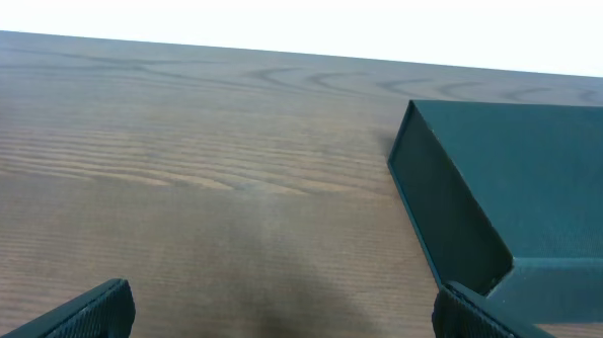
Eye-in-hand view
Query: From the wrist camera view, how far is the container seen at <522, 192> from the fingertips? (in cm)
Result: 21.4
